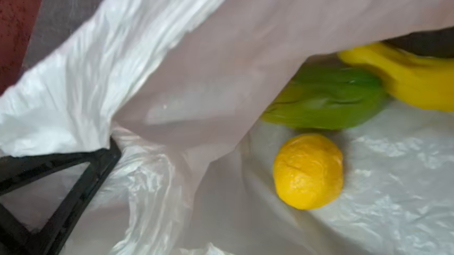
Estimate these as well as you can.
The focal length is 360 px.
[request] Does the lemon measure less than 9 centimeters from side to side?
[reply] Yes
